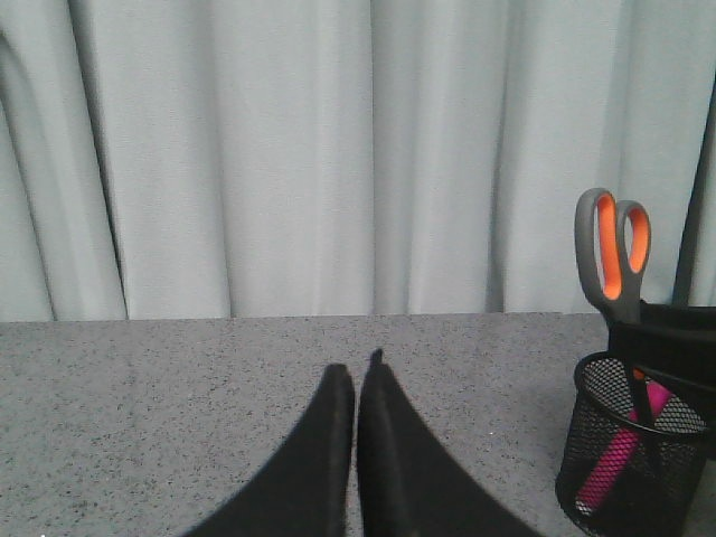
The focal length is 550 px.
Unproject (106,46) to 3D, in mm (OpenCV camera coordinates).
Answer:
(-220, -175, 487)

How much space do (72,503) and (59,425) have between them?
0.286 feet

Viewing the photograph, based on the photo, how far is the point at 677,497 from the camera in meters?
0.338

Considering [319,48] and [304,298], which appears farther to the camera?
[304,298]

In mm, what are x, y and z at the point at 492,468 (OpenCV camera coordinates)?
(100, 166, 415)

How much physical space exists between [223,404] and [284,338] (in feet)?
0.378

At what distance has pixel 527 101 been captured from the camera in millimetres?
563

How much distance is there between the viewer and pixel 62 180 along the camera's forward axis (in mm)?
527

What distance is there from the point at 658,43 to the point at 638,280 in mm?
368

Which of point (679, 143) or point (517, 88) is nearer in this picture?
point (517, 88)

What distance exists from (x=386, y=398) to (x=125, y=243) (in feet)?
1.706

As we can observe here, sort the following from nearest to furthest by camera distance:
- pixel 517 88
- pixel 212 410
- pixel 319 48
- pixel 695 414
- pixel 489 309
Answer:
pixel 695 414
pixel 212 410
pixel 319 48
pixel 517 88
pixel 489 309

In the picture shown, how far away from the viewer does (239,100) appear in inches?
21.63

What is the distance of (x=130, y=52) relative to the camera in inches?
19.40

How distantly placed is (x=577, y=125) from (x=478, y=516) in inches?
21.84

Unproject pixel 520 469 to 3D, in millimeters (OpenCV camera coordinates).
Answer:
(121, 167, 415)

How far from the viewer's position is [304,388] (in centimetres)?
49.5

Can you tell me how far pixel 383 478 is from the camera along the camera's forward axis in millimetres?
73

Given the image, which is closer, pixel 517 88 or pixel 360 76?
pixel 360 76

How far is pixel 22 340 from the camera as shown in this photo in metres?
0.548

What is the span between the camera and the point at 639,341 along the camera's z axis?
1.076ft

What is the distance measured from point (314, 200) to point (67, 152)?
235mm

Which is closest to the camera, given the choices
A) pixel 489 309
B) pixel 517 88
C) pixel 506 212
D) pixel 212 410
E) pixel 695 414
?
pixel 695 414
